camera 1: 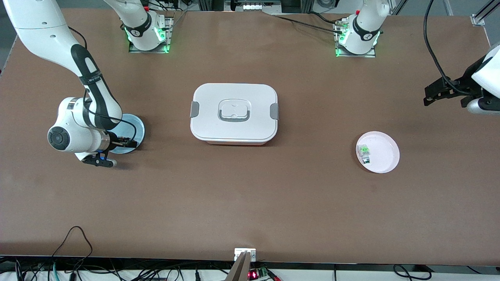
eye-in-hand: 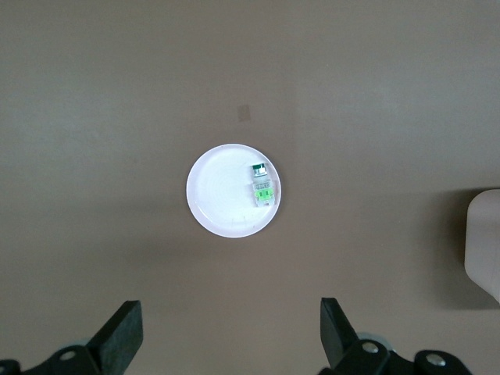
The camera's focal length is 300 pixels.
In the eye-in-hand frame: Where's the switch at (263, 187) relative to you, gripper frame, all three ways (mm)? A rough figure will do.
right: 31 mm, then up: 31 mm, then forward: 416 mm
